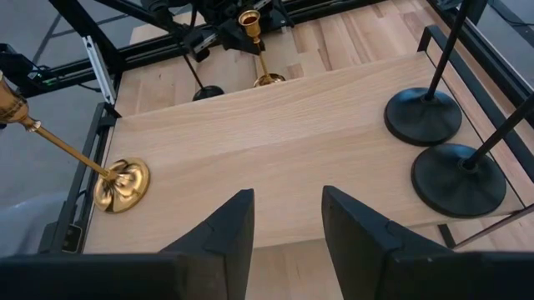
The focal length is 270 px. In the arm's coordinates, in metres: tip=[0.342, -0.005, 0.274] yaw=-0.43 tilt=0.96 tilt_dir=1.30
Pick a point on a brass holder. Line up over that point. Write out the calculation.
Brass holder: pixel (123, 182)
Spot straight below the gripper: (322, 286)
Offset right in the picture ≈ -0.196 m
Offset up in the picture ≈ 0.087 m
Picture right, in the arm's axes = (cos(yaw), sin(yaw)) = (cos(-0.43), sin(-0.43)) = (0.909, -0.417)
Picture up, in the arm's axes = (-sin(yaw), cos(yaw)) = (0.417, 0.909)
Move = offset right · picture right + offset up · picture up = -0.196 · (0.909, -0.417) + 0.087 · (0.417, 0.909) = (-0.142, 0.161) m
New position = tip + move = (0.342, -0.005) + (-0.142, 0.161) = (0.200, 0.156) m
Distance to move = √((-0.142)² + 0.161²) = 0.215 m
Lined up before moving (within 0.02 m)? 0.215 ≥ 0.02, so no
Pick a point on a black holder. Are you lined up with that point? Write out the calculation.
Black holder: pixel (459, 179)
Spot straight below the gripper: (322, 286)
Offset right in the picture ≈ 0.127 m
Offset up in the picture ≈ 0.058 m
Picture right, in the arm's axes = (cos(yaw), sin(yaw)) = (cos(-0.43), sin(-0.43)) = (0.909, -0.417)
Picture up, in the arm's axes = (-sin(yaw), cos(yaw)) = (0.417, 0.909)
Move = offset right · picture right + offset up · picture up = 0.127 · (0.909, -0.417) + 0.058 · (0.417, 0.909) = (0.140, 0.000) m
New position = tip + move = (0.342, -0.005) + (0.140, 0.000) = (0.482, -0.005) m
Distance to move = √(0.140² + 0.000²) = 0.140 m
Lined up (within 0.02 m)? 0.140 ≥ 0.02, so no
